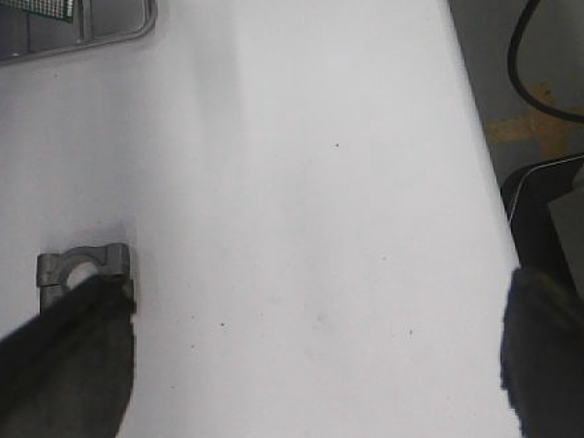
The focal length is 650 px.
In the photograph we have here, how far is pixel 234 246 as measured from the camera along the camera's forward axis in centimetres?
37.8

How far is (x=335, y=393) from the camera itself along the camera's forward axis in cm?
35.2

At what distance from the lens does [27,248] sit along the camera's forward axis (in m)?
0.398

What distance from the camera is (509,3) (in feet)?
3.740

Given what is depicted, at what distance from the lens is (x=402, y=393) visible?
347 mm

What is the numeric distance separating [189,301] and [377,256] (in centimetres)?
10.9

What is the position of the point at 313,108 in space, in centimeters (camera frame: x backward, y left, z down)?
(-38.8, -1.3, -6.7)

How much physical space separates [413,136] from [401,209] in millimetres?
44

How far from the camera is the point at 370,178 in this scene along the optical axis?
373mm

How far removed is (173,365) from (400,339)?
125 millimetres

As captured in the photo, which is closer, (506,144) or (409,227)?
(409,227)

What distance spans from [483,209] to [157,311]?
0.192 meters

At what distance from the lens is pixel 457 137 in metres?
0.369

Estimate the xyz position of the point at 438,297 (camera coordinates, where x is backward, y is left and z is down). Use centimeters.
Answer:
(-35.3, -7.9, 4.2)

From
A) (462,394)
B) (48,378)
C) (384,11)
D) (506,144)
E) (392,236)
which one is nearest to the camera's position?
(48,378)

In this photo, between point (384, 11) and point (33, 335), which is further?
point (384, 11)

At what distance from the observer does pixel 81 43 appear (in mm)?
417

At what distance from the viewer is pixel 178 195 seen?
15.35 inches

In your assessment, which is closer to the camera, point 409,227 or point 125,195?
point 409,227

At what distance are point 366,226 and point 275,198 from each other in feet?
0.183

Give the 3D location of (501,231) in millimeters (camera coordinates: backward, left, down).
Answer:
(-355, -114, 7)

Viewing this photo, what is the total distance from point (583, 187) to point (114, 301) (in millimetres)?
823

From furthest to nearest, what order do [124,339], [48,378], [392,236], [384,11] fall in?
[384,11], [392,236], [124,339], [48,378]
